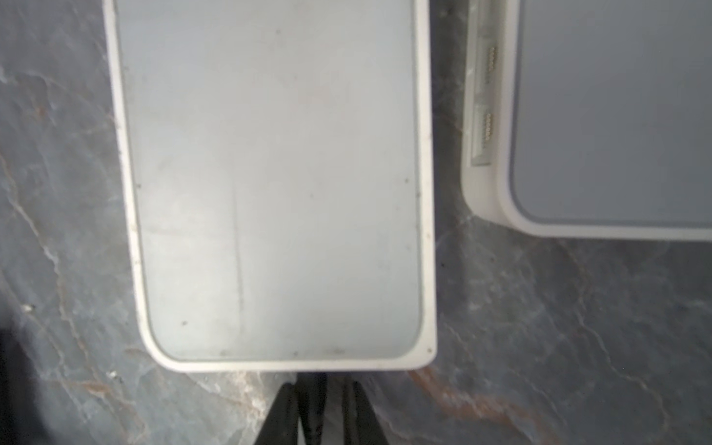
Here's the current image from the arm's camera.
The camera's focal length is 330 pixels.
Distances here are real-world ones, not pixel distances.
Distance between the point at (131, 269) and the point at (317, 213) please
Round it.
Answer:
Around 7 centimetres
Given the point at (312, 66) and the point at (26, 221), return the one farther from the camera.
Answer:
The point at (26, 221)
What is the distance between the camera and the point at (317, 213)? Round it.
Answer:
Around 7 centimetres
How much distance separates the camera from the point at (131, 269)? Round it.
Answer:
Around 9 centimetres
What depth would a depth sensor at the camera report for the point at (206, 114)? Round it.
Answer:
Around 7 centimetres
